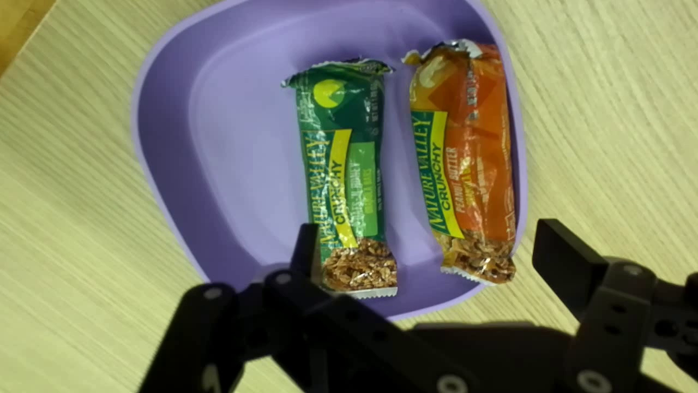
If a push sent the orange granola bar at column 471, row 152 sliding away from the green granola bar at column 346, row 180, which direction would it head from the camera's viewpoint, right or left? right
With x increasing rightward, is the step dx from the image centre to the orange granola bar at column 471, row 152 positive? yes
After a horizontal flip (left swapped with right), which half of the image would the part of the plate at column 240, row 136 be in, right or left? right
